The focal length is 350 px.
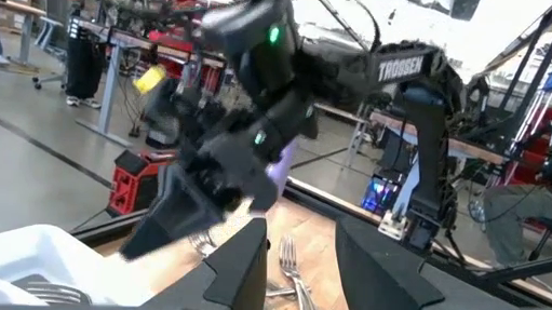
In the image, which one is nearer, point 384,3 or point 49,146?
point 49,146

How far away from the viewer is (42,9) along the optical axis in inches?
160.10

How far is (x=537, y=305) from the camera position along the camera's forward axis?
0.650 m

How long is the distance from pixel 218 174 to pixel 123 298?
0.178m

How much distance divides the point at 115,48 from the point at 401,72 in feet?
11.581

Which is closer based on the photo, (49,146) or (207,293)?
(207,293)

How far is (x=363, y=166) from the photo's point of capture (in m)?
4.389

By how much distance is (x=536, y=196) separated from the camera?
6.480 feet

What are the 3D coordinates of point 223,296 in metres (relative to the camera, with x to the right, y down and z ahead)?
(-0.009, 0.024, 0.059)

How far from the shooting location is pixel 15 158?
2.549 metres

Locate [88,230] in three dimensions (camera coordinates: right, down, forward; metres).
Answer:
(-0.243, 0.098, 0.443)

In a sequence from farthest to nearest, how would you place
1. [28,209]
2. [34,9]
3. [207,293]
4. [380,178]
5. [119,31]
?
1. [34,9]
2. [119,31]
3. [380,178]
4. [28,209]
5. [207,293]

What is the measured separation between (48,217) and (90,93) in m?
2.358

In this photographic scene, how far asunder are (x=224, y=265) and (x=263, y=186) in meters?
0.165

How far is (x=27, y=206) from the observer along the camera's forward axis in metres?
2.015

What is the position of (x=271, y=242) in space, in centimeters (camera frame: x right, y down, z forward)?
(-0.8, 15.2, 60.1)

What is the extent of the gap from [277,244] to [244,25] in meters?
0.421

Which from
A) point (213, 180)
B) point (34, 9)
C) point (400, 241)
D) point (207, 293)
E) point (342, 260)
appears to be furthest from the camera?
point (34, 9)

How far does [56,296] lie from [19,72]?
566.1 centimetres

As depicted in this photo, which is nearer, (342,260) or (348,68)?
(342,260)

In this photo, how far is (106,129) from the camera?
3572 mm

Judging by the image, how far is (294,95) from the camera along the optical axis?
32.2cm

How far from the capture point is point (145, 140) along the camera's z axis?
3.737m
